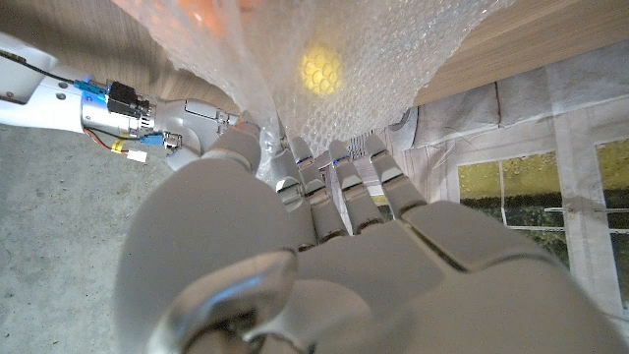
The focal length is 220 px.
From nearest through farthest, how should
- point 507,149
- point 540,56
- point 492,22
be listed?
1. point 492,22
2. point 540,56
3. point 507,149

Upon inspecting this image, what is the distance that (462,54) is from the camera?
0.351 meters

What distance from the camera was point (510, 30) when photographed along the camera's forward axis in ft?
0.994

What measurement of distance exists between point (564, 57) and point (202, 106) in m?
0.595

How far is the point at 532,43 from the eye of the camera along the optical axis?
1.077 ft

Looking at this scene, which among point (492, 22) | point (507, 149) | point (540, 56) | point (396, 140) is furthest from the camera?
point (396, 140)

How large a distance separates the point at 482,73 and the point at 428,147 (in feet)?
0.599

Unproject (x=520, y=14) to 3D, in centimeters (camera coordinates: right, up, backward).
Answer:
(26.3, 19.4, -27.4)

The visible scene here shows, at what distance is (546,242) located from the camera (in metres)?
0.361

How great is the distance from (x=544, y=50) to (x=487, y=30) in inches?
5.18

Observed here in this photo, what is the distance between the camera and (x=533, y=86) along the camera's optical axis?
401 millimetres

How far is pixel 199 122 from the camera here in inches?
13.30

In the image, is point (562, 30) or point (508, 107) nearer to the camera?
point (562, 30)

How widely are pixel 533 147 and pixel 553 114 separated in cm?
5.6

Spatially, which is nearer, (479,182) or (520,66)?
(520,66)

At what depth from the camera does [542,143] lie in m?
0.385

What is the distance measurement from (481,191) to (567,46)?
24.1 centimetres

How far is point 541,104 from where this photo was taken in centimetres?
39.0

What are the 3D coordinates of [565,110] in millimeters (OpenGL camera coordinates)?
(425, 110, -364)

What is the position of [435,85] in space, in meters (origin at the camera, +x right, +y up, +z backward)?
(0.259, 0.184, -0.449)

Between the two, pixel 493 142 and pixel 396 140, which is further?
pixel 396 140

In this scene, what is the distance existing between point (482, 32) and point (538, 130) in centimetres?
21.6

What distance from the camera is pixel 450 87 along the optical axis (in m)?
0.458
